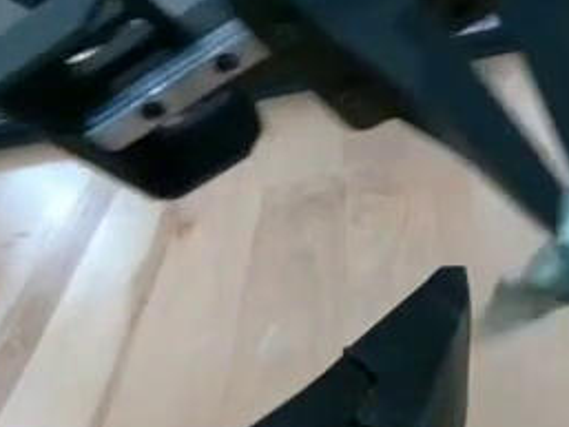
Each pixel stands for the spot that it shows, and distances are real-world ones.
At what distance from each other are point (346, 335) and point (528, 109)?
20.5 centimetres

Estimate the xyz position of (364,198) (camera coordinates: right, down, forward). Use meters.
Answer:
(0.043, -0.008, 0.379)

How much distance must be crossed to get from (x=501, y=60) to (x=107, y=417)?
1.106 feet

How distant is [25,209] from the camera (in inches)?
18.61

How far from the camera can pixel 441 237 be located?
33.2 centimetres

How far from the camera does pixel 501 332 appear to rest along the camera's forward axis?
27.1 cm

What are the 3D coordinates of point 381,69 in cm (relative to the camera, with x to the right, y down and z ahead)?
(1.7, -2.5, 12.2)

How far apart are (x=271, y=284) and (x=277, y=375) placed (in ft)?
0.188

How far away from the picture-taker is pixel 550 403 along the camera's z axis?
0.780 ft

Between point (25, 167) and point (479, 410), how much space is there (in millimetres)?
381

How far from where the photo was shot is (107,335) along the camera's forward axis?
13.55 inches

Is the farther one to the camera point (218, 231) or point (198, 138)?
point (218, 231)

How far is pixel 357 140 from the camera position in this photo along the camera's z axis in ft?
1.427

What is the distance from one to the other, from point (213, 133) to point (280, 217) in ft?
0.645

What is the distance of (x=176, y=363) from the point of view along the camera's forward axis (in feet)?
1.033

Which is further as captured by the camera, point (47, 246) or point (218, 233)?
point (47, 246)

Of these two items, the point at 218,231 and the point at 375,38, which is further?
the point at 218,231

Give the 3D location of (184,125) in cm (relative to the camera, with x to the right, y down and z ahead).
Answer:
(-2.4, -2.3, 19.3)

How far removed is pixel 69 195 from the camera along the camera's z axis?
471 mm

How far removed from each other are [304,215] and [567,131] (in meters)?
0.278

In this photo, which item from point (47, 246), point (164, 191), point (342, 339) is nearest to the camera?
point (164, 191)

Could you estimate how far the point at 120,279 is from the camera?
379 millimetres

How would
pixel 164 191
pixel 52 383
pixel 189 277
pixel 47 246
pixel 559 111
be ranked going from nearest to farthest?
pixel 559 111
pixel 164 191
pixel 52 383
pixel 189 277
pixel 47 246
